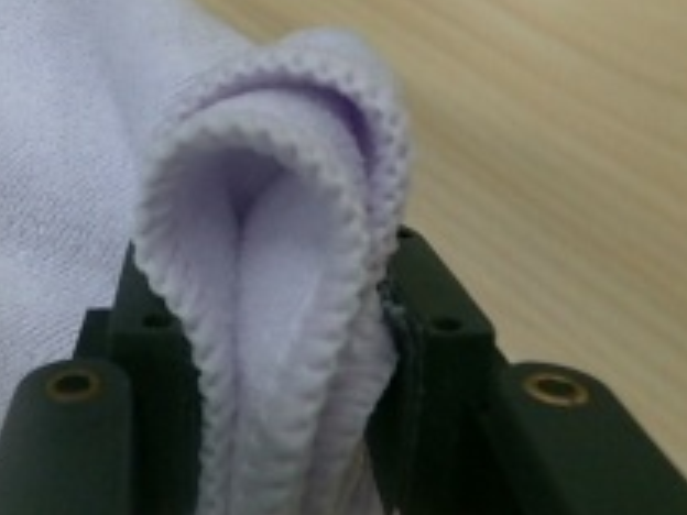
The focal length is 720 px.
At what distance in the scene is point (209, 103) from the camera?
8.1 centimetres

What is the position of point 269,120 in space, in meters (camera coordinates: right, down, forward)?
(-0.008, -0.015, 0.077)

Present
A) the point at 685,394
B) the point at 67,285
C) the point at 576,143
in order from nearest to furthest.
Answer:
the point at 67,285 < the point at 685,394 < the point at 576,143

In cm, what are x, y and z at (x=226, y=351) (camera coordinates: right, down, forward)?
(-1.4, 1.1, 8.2)

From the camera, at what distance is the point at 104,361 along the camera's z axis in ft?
0.24

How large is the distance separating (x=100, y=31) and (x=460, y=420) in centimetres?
12.9

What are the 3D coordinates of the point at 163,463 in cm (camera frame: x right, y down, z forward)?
(-2.0, 2.3, 7.9)

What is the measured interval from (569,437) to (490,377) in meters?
0.01

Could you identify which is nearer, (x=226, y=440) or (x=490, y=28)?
(x=226, y=440)

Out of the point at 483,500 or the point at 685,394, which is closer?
the point at 483,500

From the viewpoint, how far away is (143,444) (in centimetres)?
7.7

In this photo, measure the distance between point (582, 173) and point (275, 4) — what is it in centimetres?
12.2

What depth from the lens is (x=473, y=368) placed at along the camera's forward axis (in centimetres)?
8.0

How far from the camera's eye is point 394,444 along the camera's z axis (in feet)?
0.28

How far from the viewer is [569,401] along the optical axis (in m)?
0.08

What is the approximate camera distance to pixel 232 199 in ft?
0.30

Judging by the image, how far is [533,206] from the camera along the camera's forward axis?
7.86 inches

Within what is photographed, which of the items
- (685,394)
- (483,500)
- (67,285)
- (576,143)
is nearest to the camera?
(483,500)

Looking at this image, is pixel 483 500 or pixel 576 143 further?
pixel 576 143

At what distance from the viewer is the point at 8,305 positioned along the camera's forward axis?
13.8 centimetres

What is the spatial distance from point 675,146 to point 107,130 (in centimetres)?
14.5

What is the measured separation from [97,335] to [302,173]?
3.2 cm
